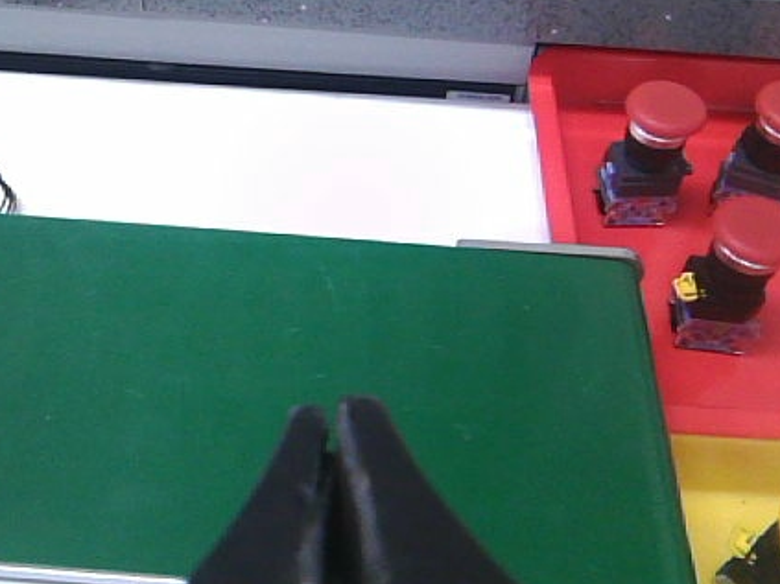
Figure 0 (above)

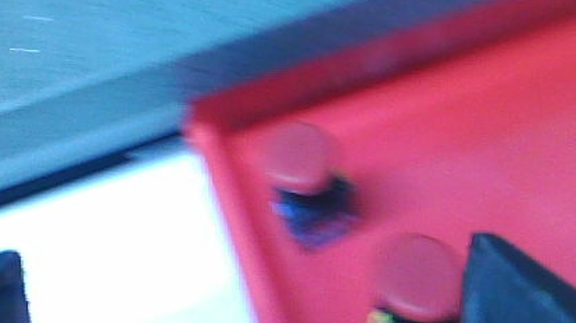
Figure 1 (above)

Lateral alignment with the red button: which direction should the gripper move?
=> right
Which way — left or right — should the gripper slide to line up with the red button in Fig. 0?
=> right
